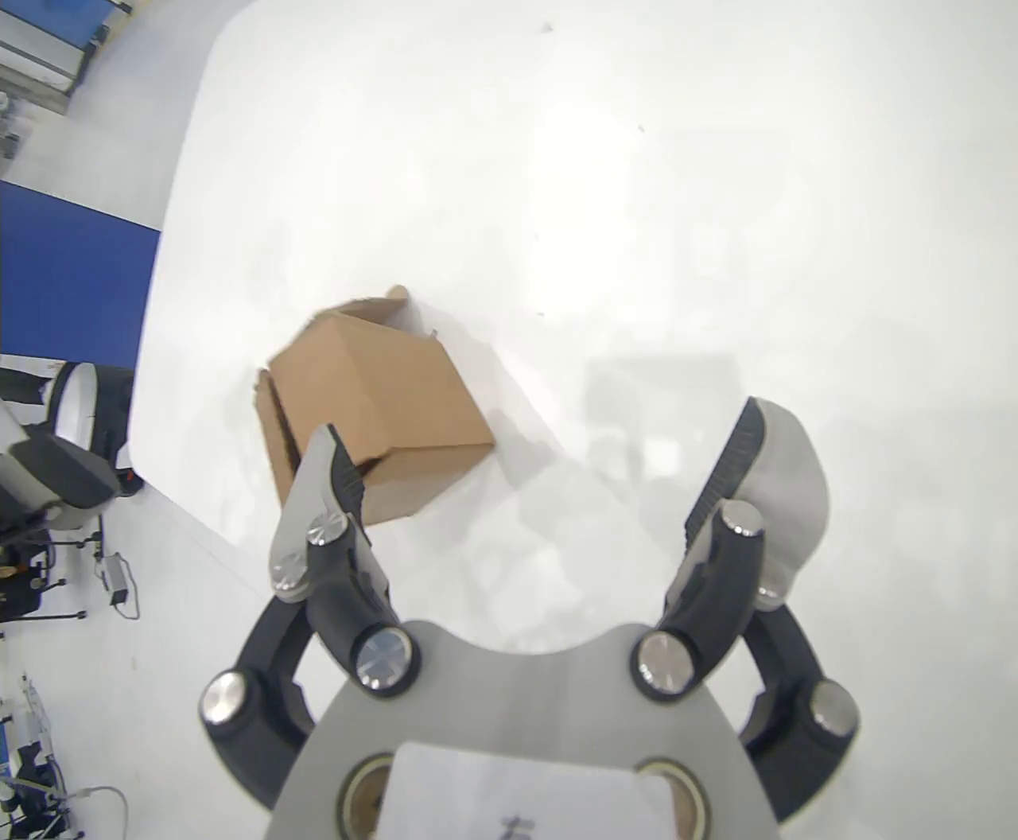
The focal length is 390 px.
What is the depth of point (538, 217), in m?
0.220
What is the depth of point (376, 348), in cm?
18.8
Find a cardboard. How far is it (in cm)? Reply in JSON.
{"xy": [404, 415], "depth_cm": 17.3}
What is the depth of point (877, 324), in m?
0.150
